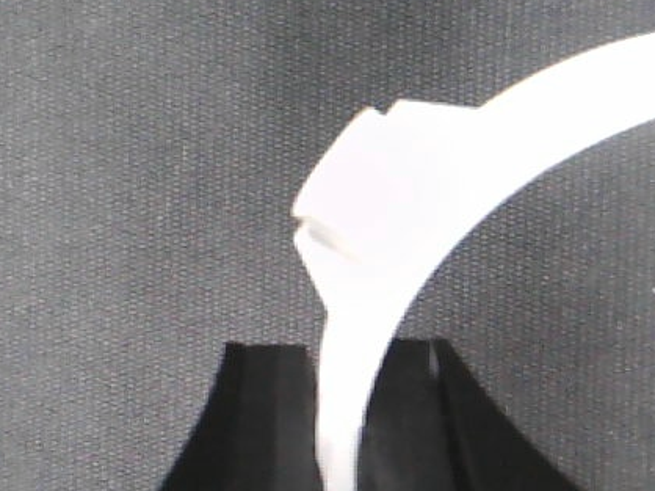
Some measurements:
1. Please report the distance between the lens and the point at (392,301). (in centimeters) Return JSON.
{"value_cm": 10}
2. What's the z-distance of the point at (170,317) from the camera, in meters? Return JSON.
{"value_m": 0.22}
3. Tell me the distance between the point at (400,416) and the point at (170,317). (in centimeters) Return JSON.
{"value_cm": 13}
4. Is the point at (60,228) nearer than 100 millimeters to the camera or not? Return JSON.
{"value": false}
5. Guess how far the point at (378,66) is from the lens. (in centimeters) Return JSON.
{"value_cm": 21}
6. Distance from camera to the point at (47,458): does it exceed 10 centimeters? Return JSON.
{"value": true}
